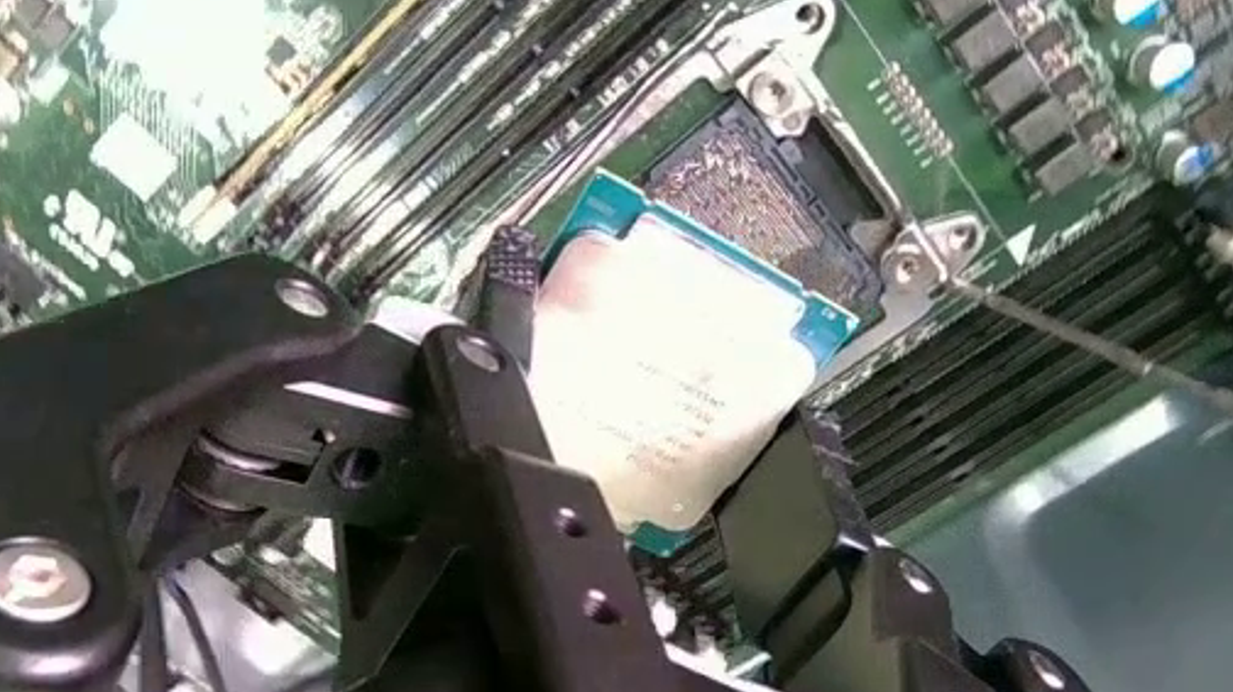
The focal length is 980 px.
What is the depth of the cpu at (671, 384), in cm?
14.9
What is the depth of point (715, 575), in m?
0.24
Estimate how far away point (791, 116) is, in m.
0.18
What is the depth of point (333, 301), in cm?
10.7
